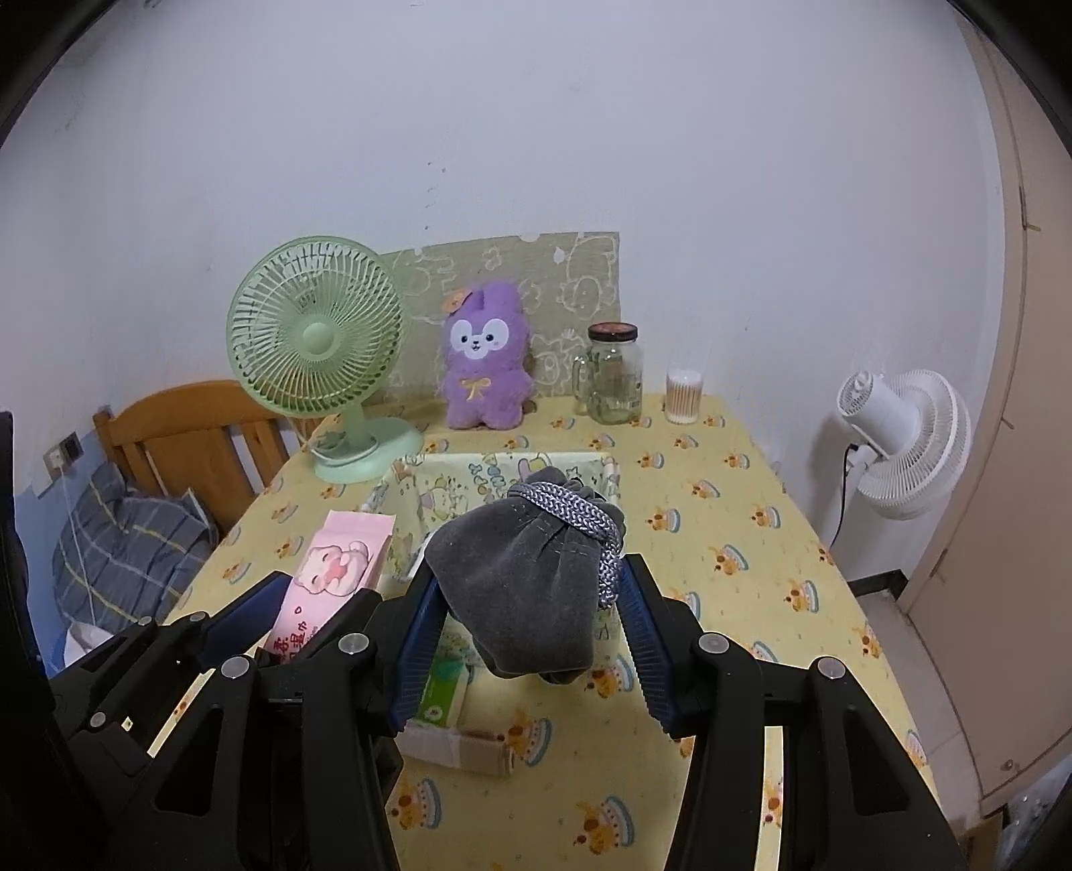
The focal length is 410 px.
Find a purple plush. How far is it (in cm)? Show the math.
Location: (486, 333)
Edge pixels: (444, 355), (524, 355)
Size in pixels = 524 - 444 = 80 px
Actual size: about 12.2 cm
Depth = focal length * actual size / size in pixels = 410 * 12.2 / 80 = 62.5 cm
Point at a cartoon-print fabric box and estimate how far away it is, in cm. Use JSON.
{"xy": [426, 491], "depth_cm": 37.9}
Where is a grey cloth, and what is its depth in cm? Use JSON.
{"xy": [519, 575], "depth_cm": 10.1}
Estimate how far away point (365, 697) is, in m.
0.065
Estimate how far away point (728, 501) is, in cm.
42.3
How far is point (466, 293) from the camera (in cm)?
60.2
